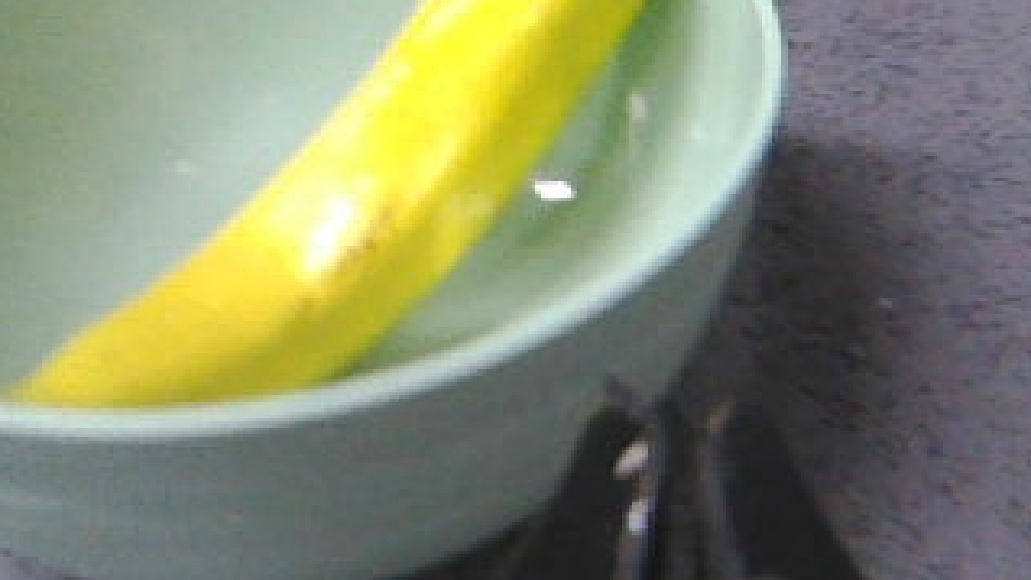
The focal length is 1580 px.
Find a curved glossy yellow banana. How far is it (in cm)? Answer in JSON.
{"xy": [403, 179], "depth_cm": 32.6}
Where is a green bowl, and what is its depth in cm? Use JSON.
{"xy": [50, 92], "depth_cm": 36.6}
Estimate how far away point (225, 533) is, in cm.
24.7
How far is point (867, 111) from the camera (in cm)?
44.8
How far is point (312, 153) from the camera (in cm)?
33.7
